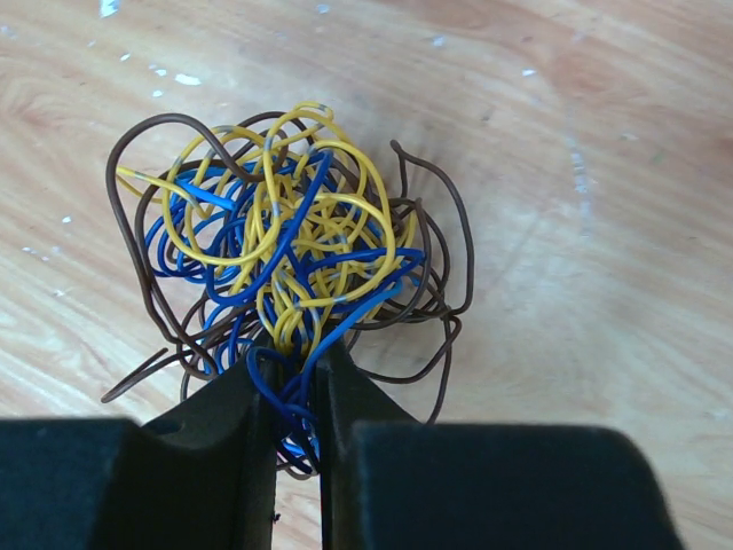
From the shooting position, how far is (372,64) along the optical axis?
0.532ft

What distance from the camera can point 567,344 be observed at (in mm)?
173

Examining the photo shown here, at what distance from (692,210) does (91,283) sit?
22.0 centimetres

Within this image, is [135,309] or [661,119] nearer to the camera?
[661,119]

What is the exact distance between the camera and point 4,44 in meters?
0.180

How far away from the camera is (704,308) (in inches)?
6.47

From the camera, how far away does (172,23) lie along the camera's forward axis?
16.9 cm

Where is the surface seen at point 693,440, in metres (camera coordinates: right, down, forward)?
(0.109, 0.055, 0.174)

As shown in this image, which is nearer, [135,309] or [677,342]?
[677,342]

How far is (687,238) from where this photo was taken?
0.527 feet

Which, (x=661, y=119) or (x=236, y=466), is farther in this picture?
(x=661, y=119)

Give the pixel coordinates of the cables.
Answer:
[289, 246]

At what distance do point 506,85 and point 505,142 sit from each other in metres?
0.017

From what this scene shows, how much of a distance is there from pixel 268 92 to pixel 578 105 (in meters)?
0.101

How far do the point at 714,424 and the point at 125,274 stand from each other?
0.220m

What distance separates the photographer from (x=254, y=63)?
168 mm

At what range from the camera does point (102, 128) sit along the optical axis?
0.181 meters

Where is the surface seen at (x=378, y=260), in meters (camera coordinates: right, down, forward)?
(0.003, -0.004, 0.141)
